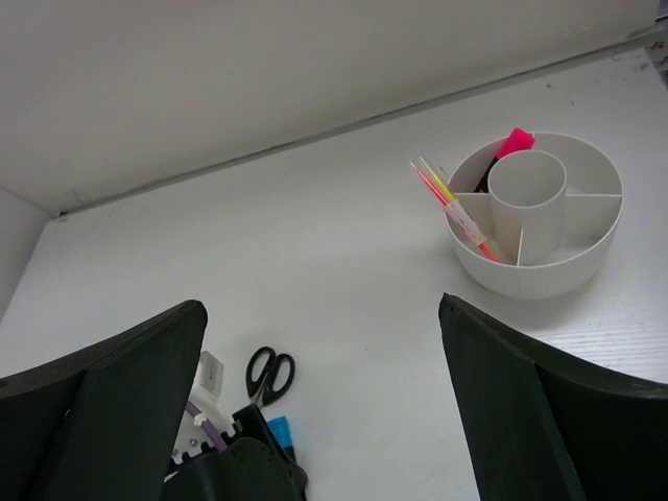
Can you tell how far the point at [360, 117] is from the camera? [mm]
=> about 657 millimetres
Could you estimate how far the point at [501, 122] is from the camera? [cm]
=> about 53.6 centimetres
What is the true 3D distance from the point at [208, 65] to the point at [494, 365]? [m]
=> about 0.604 metres
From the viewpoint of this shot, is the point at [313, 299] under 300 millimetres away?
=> nope
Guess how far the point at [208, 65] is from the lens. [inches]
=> about 22.8 inches
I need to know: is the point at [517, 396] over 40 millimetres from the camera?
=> yep
